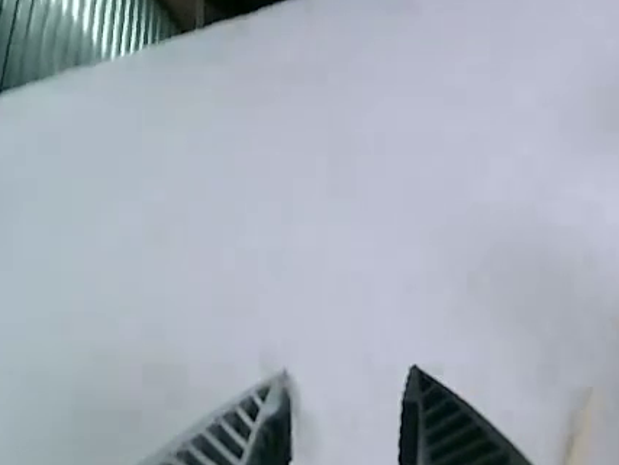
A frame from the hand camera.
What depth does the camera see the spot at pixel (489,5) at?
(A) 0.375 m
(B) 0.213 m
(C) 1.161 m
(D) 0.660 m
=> A
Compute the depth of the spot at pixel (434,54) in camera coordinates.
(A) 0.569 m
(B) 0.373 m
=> B
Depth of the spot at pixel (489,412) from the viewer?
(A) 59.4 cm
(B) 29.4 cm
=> B
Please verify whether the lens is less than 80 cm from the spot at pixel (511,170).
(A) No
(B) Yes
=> B
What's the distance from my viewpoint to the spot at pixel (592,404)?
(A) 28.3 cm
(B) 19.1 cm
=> A
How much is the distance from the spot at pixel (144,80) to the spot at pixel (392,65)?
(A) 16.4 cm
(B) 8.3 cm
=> A
